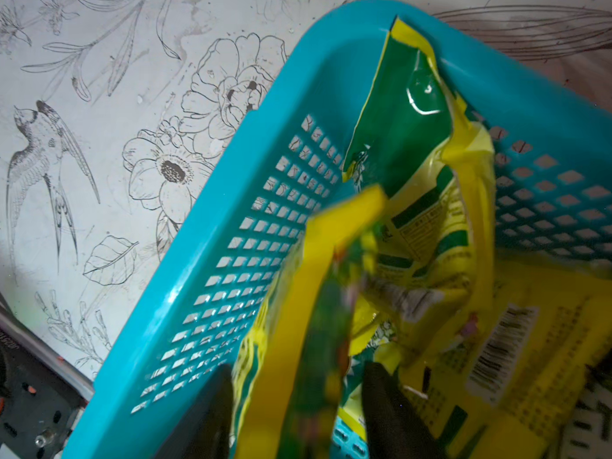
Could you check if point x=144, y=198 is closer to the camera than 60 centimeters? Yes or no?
Yes.
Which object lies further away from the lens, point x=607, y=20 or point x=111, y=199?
Point x=111, y=199.
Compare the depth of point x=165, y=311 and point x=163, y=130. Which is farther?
Point x=163, y=130.
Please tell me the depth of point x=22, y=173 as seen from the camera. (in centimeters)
26.8 centimeters.
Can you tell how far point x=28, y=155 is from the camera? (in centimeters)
26.6 centimeters.
